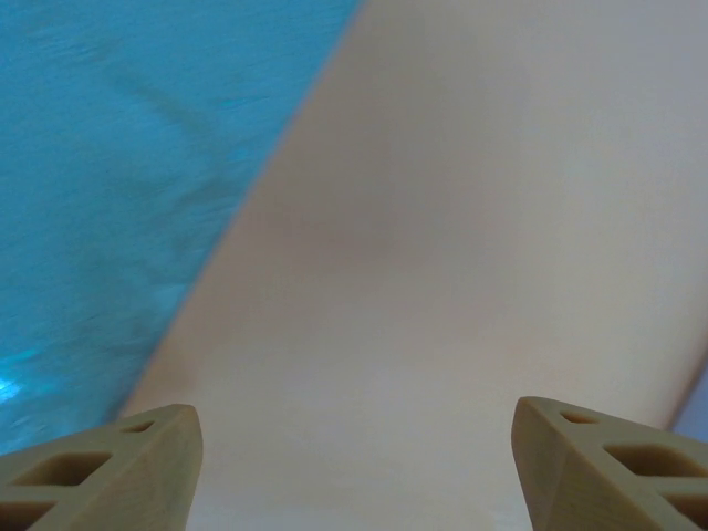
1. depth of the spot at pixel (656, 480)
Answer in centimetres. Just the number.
6
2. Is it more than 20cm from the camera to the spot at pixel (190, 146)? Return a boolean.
False
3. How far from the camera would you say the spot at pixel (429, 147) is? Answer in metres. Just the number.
0.12
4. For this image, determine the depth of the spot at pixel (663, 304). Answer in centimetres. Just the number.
17
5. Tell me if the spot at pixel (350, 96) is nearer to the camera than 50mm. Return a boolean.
False
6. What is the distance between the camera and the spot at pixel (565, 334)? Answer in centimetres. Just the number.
16
